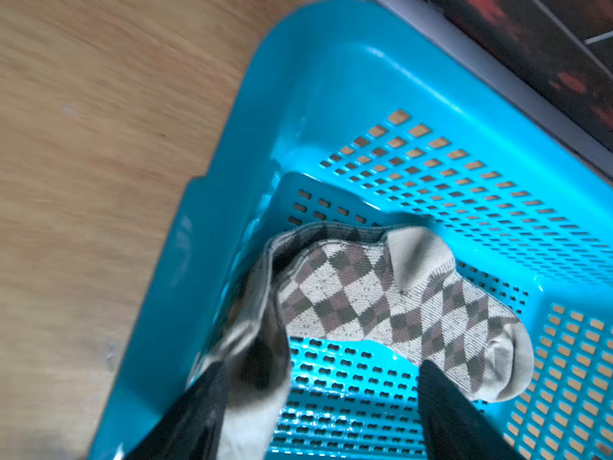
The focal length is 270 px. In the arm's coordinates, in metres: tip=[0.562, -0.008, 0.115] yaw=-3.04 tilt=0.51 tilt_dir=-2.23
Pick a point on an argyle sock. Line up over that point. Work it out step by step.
Argyle sock: at (375, 284)
Spot straight below the gripper: (277, 311)
Gap right in the picture ≈ 0.076 m
Gap up in the picture ≈ -0.004 m
Picture right, in the arm's axes = (cos(yaw), sin(yaw)) = (cos(-3.04), sin(-3.04)) = (-0.995, -0.101)
Picture up, in the arm's axes = (-sin(yaw), cos(yaw)) = (0.101, -0.995)
Move = gap right × picture right + gap up × picture up = 0.076 × (-0.995, -0.101) + (-0.004) × (0.101, -0.995) = (-0.076, -0.004) m
Goal = tip + move = (0.562, -0.008) + (-0.076, -0.004) = (0.486, -0.012) m
Length of the move = √((-0.076)² + (-0.004)²) = 0.076 m
Lined up before moving (within 0.02 m)? 0.076 ≥ 0.02, so no
